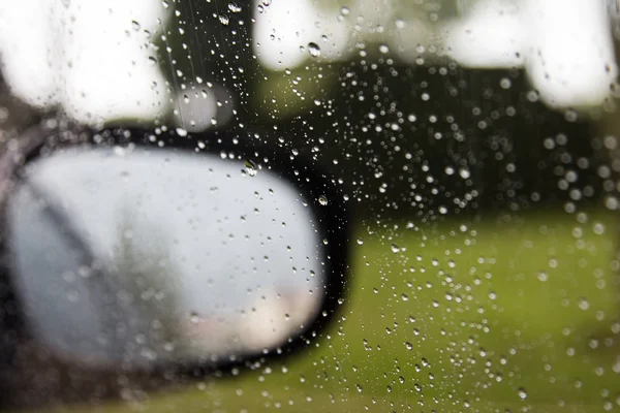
**Depth order question: does the surface at (64, 127) come after the surface at (613, 237) going away from the camera? (yes/no)**
Yes

**If you stretched a string from the surface at (304, 237) straight to the mirror glass near (162, 255), how long would it be? Give it in mm.**
109

**ok so the surface at (384, 335) and the mirror glass, which one is further away from the camera in this shot**
mirror glass

**How far apart are the surface at (613, 237) and the surface at (64, 127) in real space, point to point? Give it in mm.**
283

**The surface at (304, 237) is how far from the camera? Give it in mm.**
386

